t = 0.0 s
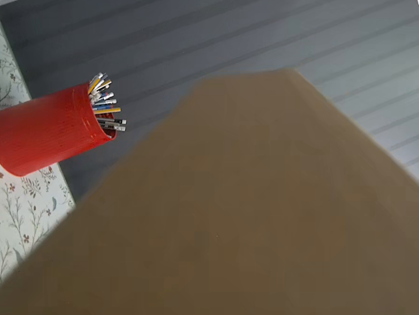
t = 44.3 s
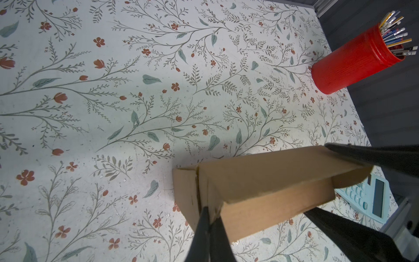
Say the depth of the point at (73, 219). 0.192 metres
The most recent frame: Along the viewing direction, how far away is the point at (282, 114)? 0.376 metres
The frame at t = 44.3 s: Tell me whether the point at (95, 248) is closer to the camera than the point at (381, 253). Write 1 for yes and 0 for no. 0
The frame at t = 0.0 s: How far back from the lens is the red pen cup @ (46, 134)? 0.508 metres
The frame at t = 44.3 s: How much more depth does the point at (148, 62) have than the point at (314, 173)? 0.175 metres
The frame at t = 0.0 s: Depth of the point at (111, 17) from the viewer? 0.709 metres
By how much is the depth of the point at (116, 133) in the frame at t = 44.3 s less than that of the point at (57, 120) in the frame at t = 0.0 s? 0.270 metres
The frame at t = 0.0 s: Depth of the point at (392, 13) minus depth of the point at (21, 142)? 0.224 metres
